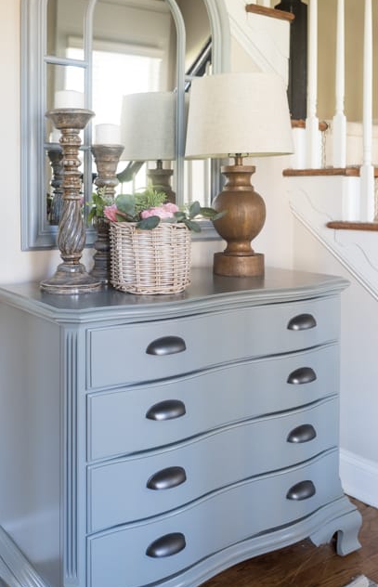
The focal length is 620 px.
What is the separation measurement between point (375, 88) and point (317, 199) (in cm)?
139

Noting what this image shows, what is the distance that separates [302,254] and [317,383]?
70 centimetres

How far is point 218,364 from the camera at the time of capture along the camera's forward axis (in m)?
1.60

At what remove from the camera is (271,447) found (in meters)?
1.74

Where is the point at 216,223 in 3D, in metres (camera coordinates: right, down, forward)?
(0.09, -0.23, 1.97)

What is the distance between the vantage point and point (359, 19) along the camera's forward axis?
3.37m

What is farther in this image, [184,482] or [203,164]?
[203,164]

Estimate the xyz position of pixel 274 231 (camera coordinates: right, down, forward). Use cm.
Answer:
(33, -24, 238)

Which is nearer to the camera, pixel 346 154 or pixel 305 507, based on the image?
pixel 305 507

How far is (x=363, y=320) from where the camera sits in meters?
2.20

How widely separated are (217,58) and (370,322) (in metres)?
1.08

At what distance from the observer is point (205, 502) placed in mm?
1602

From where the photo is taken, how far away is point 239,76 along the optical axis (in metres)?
1.76

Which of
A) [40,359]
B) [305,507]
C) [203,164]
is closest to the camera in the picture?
[40,359]

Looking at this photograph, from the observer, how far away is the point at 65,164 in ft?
5.20

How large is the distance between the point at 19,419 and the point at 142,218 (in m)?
0.63

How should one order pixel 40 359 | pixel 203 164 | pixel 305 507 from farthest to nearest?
pixel 203 164
pixel 305 507
pixel 40 359

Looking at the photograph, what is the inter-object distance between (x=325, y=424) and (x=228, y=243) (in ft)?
2.12

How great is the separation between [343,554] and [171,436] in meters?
0.79

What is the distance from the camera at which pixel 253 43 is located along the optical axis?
2248 mm

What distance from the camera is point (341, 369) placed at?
2.31 m

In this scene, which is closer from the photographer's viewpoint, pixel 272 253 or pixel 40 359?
pixel 40 359

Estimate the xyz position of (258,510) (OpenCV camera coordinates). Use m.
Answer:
(0.19, 0.60, 1.73)
